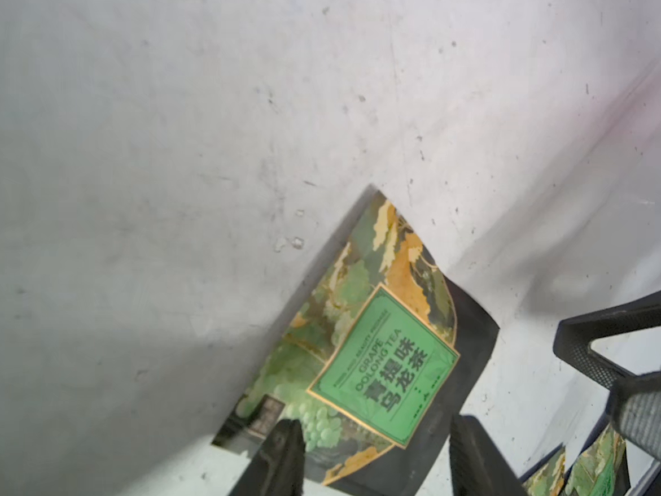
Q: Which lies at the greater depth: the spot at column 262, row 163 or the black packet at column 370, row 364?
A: The black packet at column 370, row 364.
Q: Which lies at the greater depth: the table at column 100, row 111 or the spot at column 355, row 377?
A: The spot at column 355, row 377.
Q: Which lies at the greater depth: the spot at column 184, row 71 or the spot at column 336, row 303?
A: The spot at column 336, row 303.
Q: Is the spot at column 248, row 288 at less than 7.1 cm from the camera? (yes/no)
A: No.
